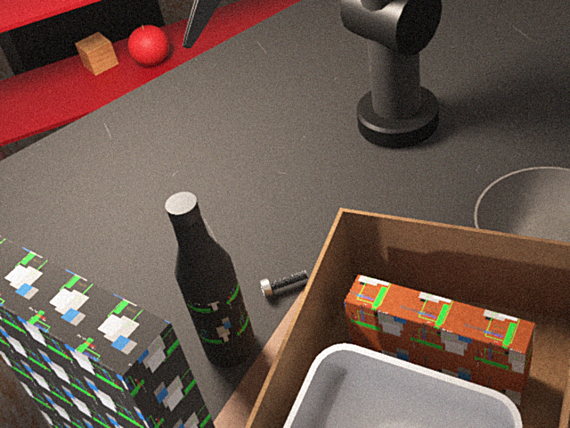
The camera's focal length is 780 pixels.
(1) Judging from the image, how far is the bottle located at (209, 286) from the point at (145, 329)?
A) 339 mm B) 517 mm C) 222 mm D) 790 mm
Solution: C)
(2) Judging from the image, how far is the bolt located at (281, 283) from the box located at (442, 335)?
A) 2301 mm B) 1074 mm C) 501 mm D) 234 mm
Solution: D)
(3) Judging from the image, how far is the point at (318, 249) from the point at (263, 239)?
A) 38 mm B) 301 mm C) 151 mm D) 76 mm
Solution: D)
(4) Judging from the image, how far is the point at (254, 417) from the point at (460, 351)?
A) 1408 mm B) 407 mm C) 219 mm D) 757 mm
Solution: C)
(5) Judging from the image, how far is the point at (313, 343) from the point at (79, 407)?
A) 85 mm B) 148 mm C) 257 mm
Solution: C)
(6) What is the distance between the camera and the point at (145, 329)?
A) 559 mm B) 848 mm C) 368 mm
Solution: A)
